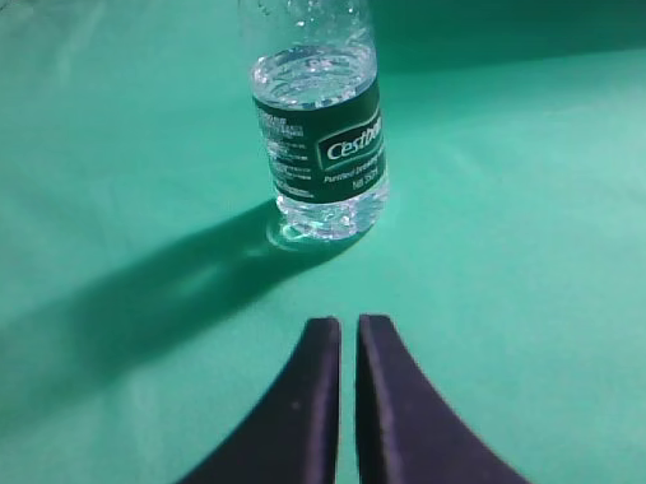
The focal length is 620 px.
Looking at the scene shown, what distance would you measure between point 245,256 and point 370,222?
67 mm

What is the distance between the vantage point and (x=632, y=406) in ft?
0.773

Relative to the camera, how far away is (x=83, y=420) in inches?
10.60

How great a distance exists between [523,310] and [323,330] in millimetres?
186

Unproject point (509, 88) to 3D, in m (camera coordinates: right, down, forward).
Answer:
(0.123, -0.102, 0.408)

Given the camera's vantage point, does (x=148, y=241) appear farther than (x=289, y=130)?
Yes

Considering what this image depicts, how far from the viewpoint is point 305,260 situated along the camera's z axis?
0.318 m

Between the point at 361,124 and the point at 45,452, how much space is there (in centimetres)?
18.7

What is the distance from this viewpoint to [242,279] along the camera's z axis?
1.034 ft

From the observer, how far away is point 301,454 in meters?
0.076

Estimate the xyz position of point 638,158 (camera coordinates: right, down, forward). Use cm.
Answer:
(17.1, -4.5, 33.5)

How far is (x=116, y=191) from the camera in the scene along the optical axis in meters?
0.387

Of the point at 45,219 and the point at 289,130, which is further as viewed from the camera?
the point at 45,219

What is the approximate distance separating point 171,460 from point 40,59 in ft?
1.395

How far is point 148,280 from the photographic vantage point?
0.325 m

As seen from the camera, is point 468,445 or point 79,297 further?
point 79,297

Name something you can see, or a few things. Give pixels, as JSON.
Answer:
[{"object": "clear water bottle", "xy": [314, 106]}]

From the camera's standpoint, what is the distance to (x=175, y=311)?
1.005 ft
